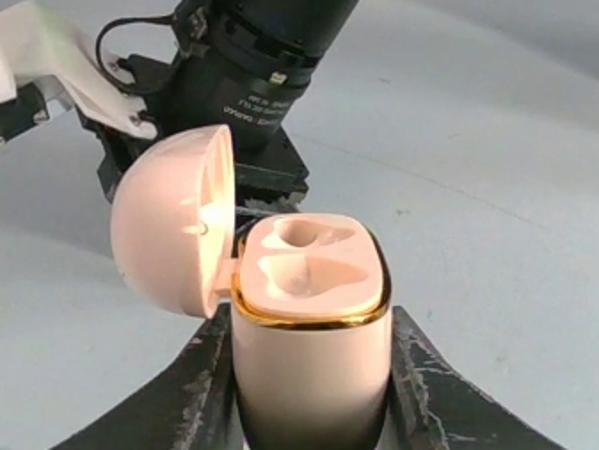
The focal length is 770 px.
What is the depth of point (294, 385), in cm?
9.9
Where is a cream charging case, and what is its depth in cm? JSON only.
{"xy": [303, 280], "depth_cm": 10.7}
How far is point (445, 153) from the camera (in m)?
0.499
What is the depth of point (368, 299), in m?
0.101
